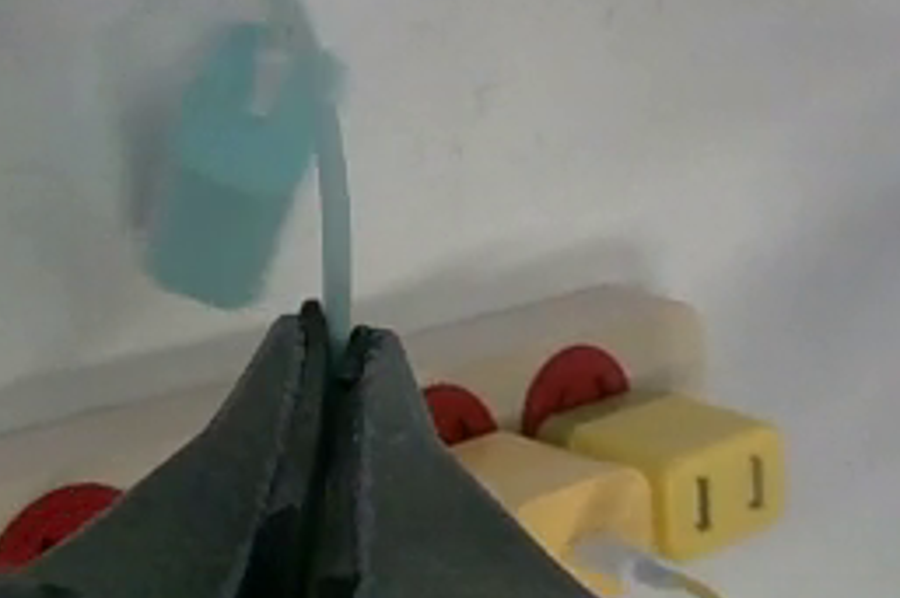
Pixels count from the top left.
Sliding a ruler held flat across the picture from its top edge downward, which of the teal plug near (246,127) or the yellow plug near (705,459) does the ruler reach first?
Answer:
The teal plug.
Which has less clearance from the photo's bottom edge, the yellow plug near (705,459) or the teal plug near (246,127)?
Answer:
The yellow plug.
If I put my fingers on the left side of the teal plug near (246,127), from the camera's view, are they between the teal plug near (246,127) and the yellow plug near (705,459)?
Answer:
No.
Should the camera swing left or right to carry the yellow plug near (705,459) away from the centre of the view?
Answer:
Left.
